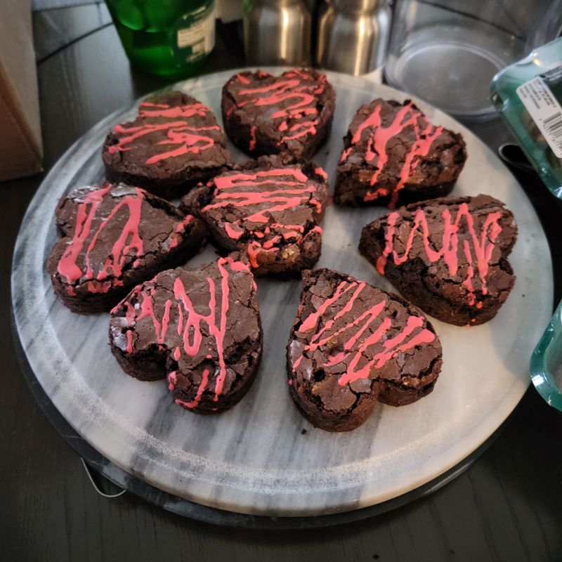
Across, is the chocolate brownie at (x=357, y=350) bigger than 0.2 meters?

No.

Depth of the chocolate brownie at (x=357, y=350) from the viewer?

~0.421 meters.

